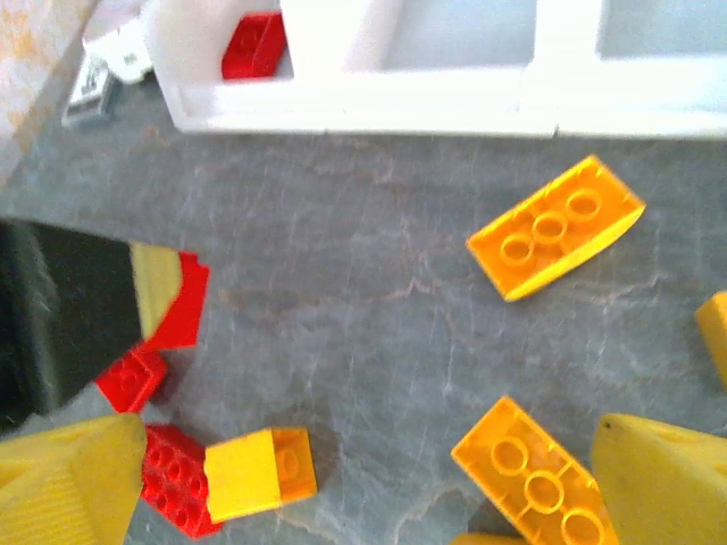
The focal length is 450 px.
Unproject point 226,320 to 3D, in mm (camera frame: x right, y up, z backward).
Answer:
(-86, -32, -269)

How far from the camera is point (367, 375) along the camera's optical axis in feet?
0.727

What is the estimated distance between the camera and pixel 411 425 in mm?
205

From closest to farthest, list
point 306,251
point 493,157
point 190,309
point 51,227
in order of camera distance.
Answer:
point 51,227 → point 190,309 → point 493,157 → point 306,251

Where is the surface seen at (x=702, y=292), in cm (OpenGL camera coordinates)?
(13.3, -0.9, -17.5)

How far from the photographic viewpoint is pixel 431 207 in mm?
236

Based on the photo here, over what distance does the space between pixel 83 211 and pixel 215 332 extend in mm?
194

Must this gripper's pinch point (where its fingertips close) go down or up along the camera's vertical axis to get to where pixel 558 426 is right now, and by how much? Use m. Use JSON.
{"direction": "down", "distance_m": 0.030}

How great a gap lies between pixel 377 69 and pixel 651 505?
0.249m

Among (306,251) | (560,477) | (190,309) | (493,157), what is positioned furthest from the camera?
(306,251)

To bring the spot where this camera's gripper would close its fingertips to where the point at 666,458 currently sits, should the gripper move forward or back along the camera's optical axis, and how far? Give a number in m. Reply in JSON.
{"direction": "back", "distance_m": 0.021}

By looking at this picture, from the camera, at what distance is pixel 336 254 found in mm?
251

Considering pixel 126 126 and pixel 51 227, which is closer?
pixel 51 227

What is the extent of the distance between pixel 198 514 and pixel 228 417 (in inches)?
1.94

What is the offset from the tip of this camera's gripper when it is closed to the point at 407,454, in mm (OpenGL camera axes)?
(18, -50, -109)

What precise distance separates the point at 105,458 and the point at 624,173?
0.219 meters

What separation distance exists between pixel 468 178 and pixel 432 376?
0.337 feet

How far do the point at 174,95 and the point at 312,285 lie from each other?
0.157 m

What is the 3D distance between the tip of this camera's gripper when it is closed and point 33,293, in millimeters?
104

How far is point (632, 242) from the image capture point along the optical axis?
0.626ft

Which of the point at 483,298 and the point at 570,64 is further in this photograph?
the point at 483,298

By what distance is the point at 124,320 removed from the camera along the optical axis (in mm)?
149

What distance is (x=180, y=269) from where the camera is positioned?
19.4cm

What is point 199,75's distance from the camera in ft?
0.962

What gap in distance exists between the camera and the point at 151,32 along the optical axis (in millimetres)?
265

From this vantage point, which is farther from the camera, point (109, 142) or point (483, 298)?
point (109, 142)

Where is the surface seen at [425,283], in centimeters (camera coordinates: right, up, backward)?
(2.9, -0.7, -22.4)
